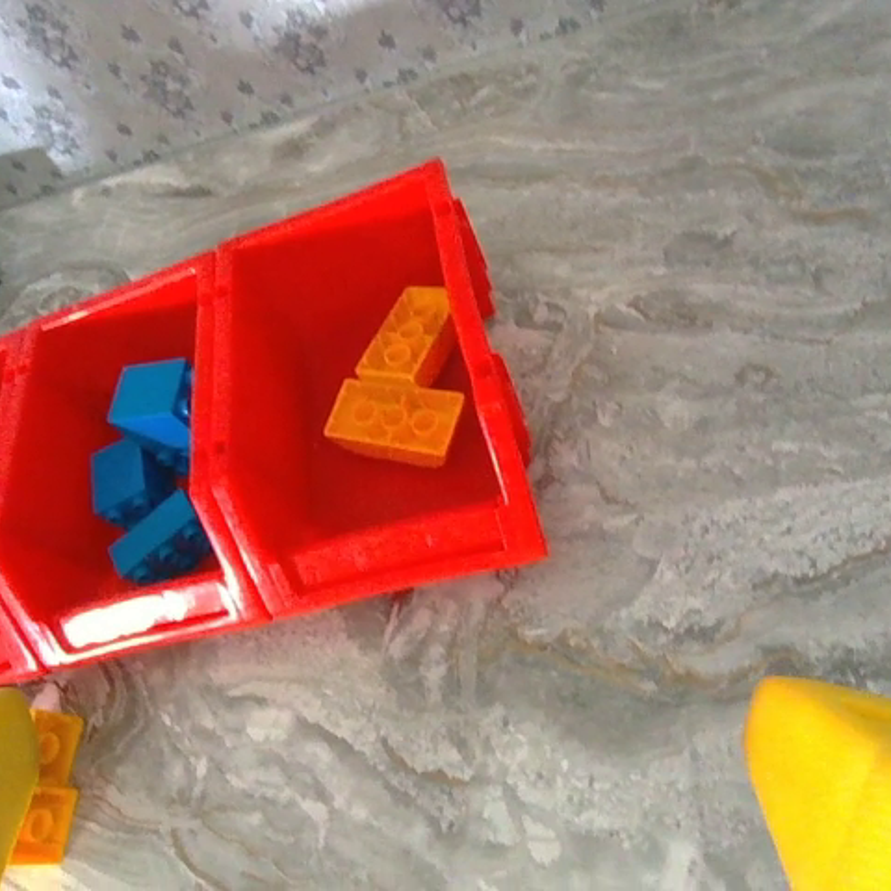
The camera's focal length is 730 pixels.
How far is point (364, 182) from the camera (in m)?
0.467
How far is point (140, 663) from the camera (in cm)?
36.2
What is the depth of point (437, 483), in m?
0.338
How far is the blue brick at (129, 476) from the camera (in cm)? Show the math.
True size ≈ 3.9 cm
Edges: (98, 514), (148, 454)
Size in the image = √((148 − 98)² + (514 − 454)²) = 78 px
Distance = focal length × true size / size in the image = 730 × 3.9 / 78 = 36.5 cm
